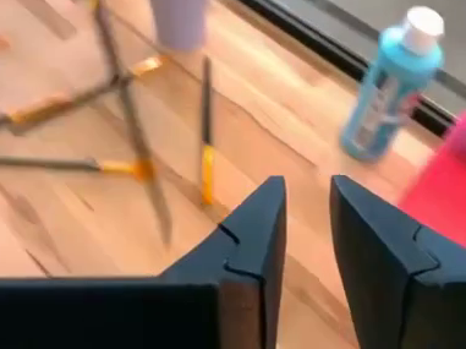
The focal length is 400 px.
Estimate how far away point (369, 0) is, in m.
2.02
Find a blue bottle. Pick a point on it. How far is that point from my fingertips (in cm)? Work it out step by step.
Where the fingertips would meet: pixel (316, 194), depth ≈ 10.9 cm
Blue bottle: pixel (406, 64), depth ≈ 30.4 cm
Forward = object depth - fingertip depth = 30.4 - 10.9 = 19.5 cm
Right of the fingertips ≈ 8.8 cm
Down from the fingertips ≈ -6.6 cm
Distance = √(forward² + right² + down²) = √(19.5² + 8.8² + (-6.6)²) = 22.4 cm
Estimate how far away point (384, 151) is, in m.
0.40
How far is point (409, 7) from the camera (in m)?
2.02
